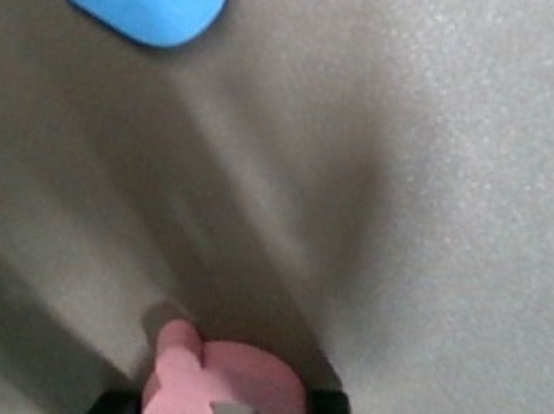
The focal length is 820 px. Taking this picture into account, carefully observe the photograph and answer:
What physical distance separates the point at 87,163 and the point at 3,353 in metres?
0.042

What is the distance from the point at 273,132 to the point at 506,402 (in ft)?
0.240

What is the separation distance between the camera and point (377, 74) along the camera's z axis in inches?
4.97

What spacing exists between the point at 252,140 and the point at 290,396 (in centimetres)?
4.9

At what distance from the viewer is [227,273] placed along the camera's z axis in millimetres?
143

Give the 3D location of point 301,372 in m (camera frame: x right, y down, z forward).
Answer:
(0.004, 0.031, 0.154)

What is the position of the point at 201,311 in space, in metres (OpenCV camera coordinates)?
(-0.013, 0.018, 0.146)

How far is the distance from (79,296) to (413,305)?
0.059 m

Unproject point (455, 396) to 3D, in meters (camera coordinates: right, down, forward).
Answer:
(0.034, 0.036, 0.159)

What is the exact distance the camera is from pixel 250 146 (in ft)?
0.430

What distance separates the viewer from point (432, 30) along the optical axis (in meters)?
0.123

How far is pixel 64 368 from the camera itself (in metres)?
0.151

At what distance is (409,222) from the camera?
5.49 inches

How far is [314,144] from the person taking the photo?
0.131 m

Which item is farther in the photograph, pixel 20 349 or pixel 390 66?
pixel 20 349

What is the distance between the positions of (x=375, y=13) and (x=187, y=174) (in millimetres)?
39

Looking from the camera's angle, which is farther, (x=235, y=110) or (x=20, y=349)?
(x=20, y=349)

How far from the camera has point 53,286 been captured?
0.467 ft

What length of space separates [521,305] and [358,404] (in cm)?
3.6

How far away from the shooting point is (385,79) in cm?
12.7
